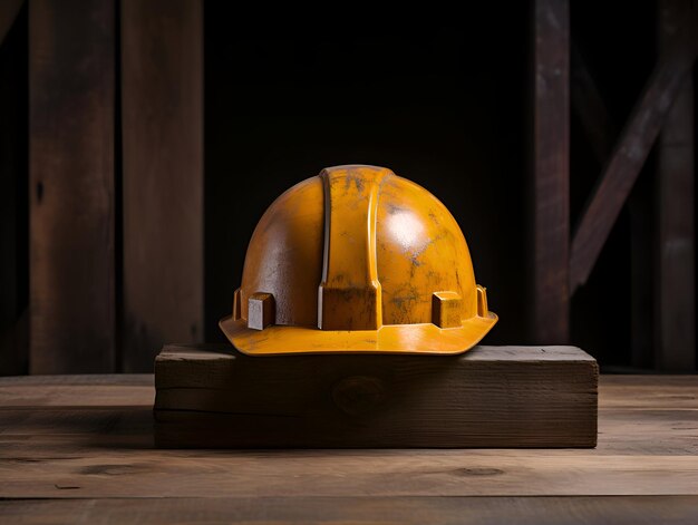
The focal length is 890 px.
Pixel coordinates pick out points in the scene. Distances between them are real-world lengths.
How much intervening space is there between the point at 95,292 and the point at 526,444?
2.10 meters

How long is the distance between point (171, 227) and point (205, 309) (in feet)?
2.75

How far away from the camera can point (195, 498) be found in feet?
6.50

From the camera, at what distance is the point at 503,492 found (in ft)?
6.68

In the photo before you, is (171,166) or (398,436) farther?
(171,166)

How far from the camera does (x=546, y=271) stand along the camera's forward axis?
12.5ft

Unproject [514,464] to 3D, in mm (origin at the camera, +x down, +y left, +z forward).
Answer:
(517, -424, 2275)

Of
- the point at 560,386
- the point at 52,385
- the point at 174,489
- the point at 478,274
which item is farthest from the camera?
the point at 478,274

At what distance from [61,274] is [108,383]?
0.59 metres

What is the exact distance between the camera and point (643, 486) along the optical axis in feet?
6.82

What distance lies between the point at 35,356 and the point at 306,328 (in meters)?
1.83

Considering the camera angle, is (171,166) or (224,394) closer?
(224,394)

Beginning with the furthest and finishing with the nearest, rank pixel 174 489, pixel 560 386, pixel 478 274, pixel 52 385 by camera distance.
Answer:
1. pixel 478 274
2. pixel 52 385
3. pixel 560 386
4. pixel 174 489

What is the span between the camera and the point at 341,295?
2377 mm

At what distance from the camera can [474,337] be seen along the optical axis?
2.49 metres

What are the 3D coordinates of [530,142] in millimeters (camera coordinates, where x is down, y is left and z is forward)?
(-529, -795, 3900)

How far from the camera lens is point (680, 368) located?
397 cm

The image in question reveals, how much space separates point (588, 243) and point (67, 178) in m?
2.26

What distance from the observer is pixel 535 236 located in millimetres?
3820

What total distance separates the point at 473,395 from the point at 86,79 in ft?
7.47

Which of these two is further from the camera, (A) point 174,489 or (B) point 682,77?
(B) point 682,77

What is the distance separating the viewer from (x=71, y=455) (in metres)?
2.36

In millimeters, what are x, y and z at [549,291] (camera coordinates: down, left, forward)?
(125, -862, 3824)
